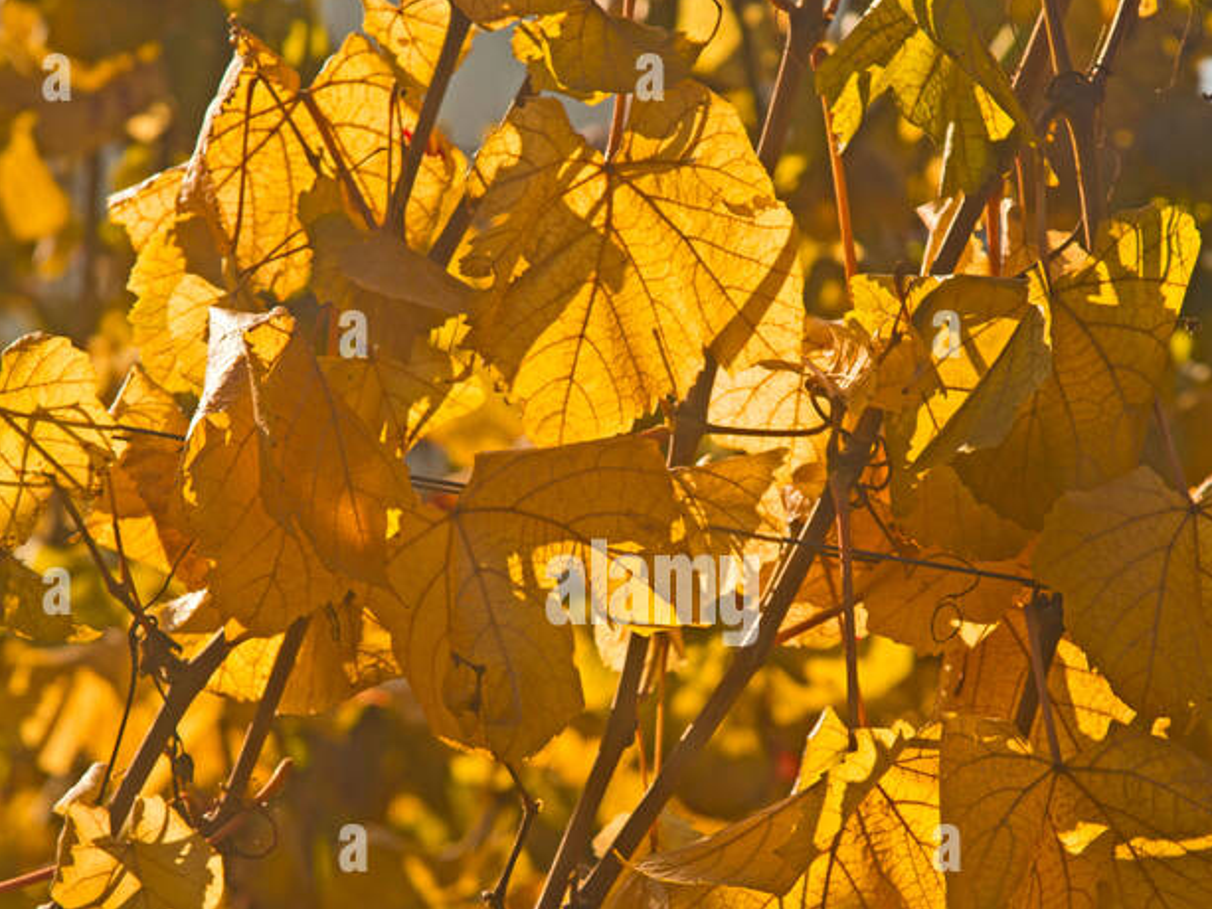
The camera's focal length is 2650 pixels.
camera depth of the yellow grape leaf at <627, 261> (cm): 74.4
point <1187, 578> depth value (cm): 74.2
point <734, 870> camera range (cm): 76.1
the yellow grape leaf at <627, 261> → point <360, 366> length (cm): 8.1
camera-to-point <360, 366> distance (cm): 73.3
